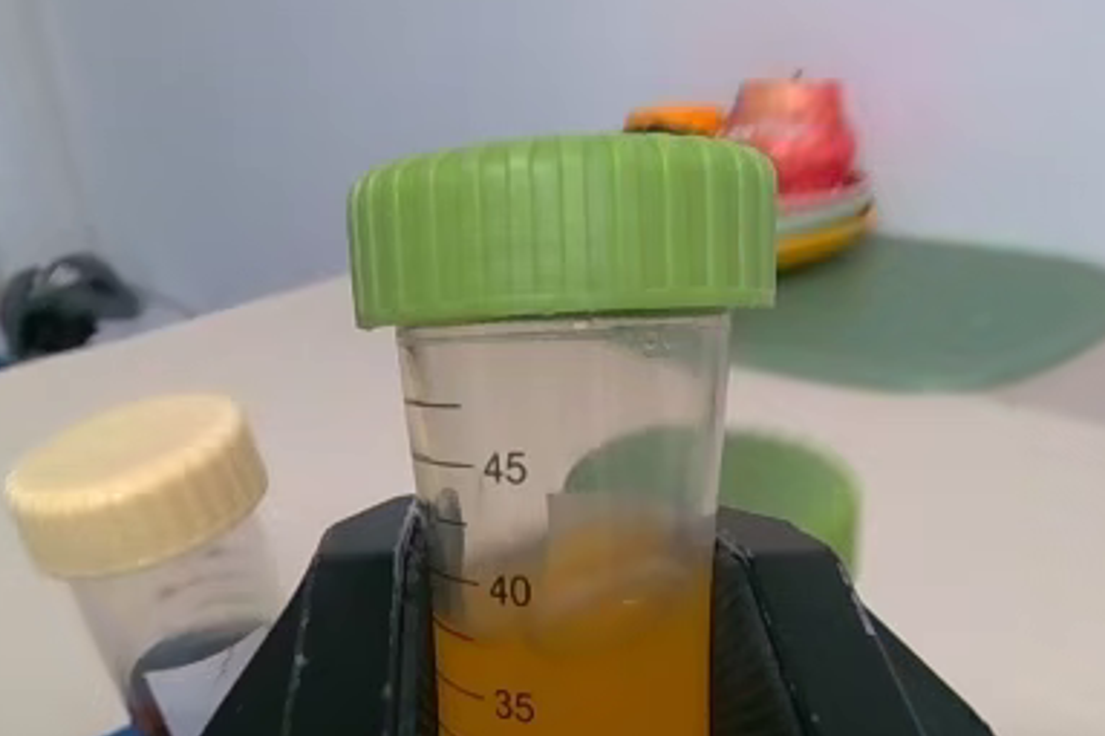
i wonder if the green cap seen at (561,223) is wider than 2.4 centimeters
Answer: No.
Tell me the actual length of the green cap seen at (561,223). Use cm.
Answer: The overall length of the green cap seen at (561,223) works out to 3.0 centimeters.
Checking: how far is the green cap seen at (561,223) from my camera right now in cm?
Answer: The distance between the lens and the green cap seen at (561,223) is 7.3 centimeters.
